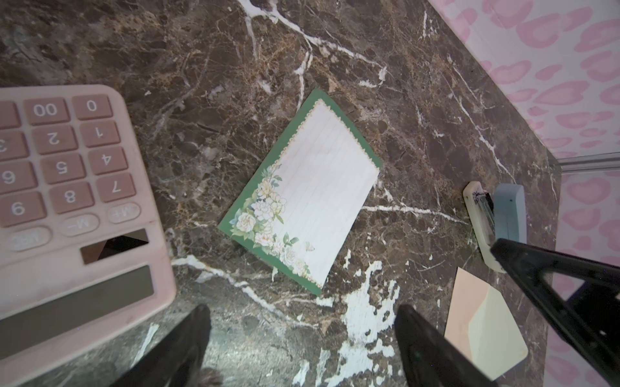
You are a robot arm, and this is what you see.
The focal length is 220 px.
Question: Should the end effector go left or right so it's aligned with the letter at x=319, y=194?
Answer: Right.

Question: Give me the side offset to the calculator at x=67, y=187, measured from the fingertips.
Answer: 13.7 cm to the left.

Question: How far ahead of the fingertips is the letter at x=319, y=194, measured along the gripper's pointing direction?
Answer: 14.5 cm.

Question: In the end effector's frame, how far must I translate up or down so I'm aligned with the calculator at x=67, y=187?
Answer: 3.3 cm up.

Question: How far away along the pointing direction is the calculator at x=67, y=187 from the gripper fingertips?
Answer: 5.6 cm.

